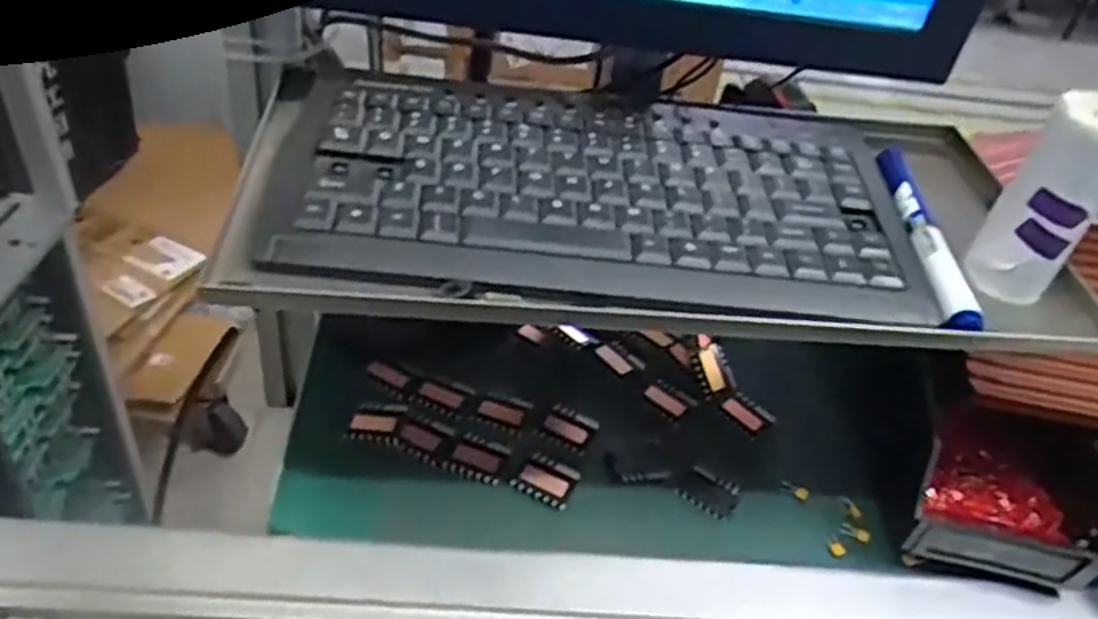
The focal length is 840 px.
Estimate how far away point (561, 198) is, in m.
0.395
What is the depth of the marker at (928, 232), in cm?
41.6
